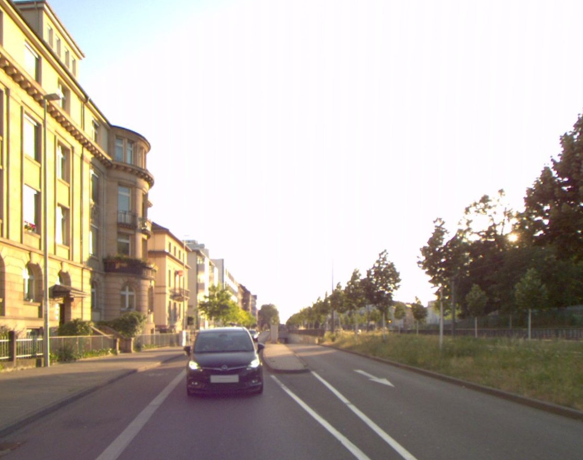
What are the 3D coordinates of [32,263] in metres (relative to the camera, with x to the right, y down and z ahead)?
(-13.15, 1.62, 22.88)

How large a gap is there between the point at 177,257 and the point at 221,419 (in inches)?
1944

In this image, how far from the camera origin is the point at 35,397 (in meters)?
9.94

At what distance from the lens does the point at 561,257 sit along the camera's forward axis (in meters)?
12.2

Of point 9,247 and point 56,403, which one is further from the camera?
point 9,247

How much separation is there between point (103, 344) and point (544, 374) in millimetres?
20516

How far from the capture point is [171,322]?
5317cm

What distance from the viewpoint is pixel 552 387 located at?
1077 centimetres

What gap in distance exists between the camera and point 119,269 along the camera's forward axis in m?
33.7

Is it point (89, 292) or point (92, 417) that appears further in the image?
point (89, 292)

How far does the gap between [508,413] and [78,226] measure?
27099 mm

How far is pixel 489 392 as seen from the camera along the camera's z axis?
1060cm

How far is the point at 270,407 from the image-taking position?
30.9 ft

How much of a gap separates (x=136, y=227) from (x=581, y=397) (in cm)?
3207

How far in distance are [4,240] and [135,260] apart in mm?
14402

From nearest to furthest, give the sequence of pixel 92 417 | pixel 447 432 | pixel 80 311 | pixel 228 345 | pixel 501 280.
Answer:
pixel 447 432
pixel 92 417
pixel 228 345
pixel 80 311
pixel 501 280

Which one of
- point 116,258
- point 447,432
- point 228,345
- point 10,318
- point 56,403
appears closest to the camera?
point 447,432

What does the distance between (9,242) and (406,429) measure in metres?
20.1

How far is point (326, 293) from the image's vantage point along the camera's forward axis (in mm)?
60758

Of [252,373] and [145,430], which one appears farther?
[252,373]

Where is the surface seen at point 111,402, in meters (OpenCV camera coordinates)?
(-4.30, 4.05, 10.38)

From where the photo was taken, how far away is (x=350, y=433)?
23.5 ft

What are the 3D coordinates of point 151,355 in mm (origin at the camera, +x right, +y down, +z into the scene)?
(-8349, 7250, 26419)
